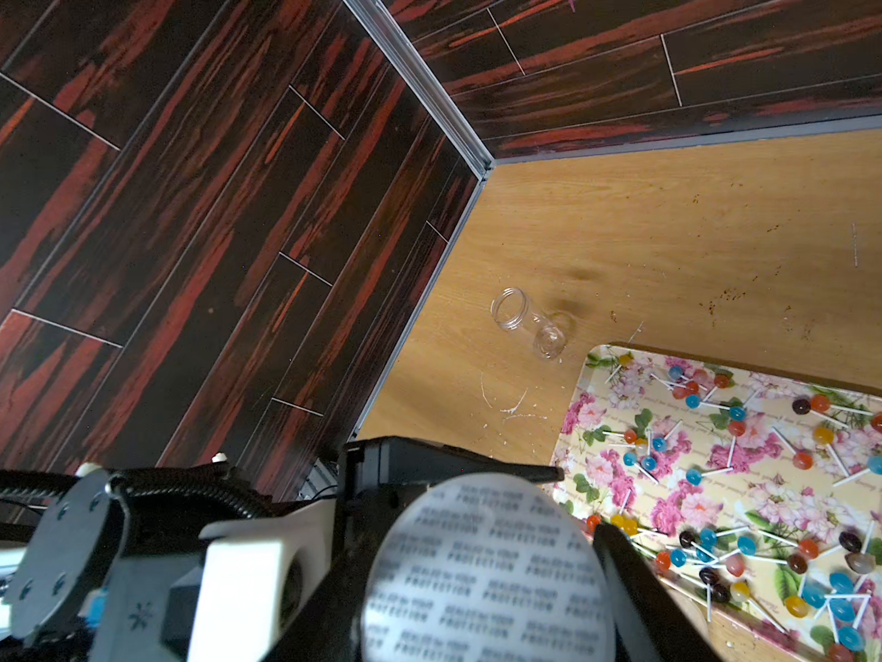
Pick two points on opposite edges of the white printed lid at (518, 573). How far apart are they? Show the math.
Real span ≈ 4.6 cm
Opposite edges: (369, 573), (604, 573)
Span in the image = 604 - 369 = 235 px
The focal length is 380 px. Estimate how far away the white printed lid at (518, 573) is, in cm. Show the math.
Distance from the camera = focal length * real span / span in the image = 380 * 4.6 / 235 = 7.4 cm
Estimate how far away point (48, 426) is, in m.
0.513
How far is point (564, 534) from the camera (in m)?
0.075
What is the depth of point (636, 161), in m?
0.615
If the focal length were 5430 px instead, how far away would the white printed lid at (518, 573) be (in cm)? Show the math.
Distance from the camera = focal length * real span / span in the image = 5430 * 4.6 / 235 = 106.3 cm
